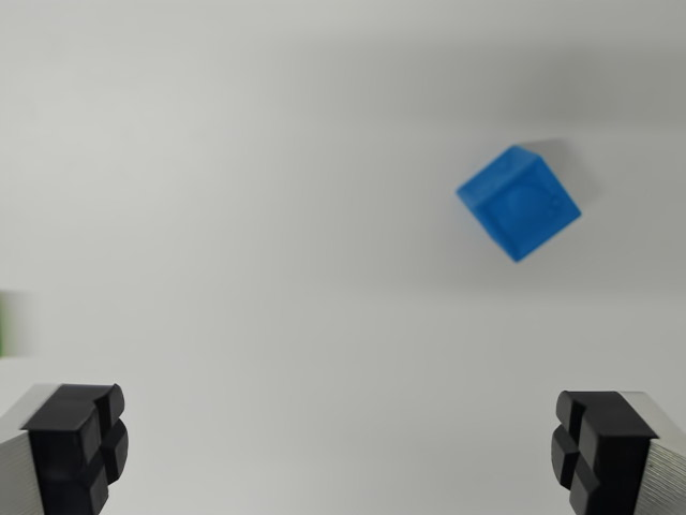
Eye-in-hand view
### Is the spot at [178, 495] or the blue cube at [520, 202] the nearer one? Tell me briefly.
The nearer one is the blue cube at [520, 202].

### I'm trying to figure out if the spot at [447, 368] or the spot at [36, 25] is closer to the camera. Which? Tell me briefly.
The spot at [36, 25] sits closer.

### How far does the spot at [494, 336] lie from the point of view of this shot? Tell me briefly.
I'd say 18 inches.

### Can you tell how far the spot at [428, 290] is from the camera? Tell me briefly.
It's about 17 inches away.

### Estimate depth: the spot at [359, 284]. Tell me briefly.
It's about 17 inches away.

